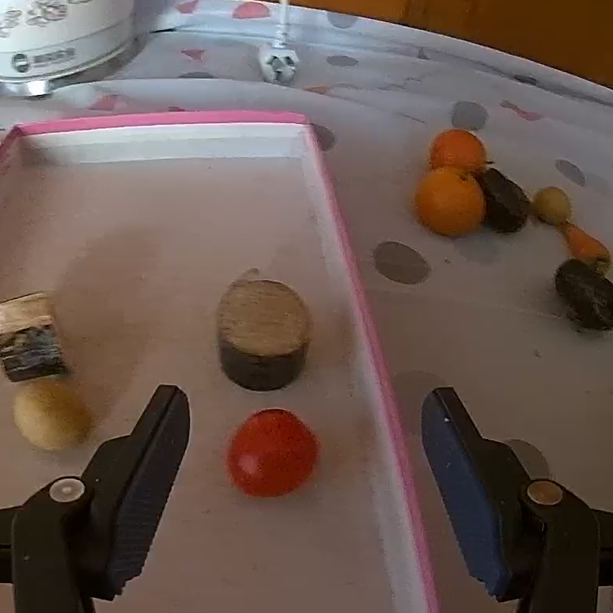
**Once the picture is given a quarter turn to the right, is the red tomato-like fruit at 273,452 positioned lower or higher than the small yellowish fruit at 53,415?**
lower

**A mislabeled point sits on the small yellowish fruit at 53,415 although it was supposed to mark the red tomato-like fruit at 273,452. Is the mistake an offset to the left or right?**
left

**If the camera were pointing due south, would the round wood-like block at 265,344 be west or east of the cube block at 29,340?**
west

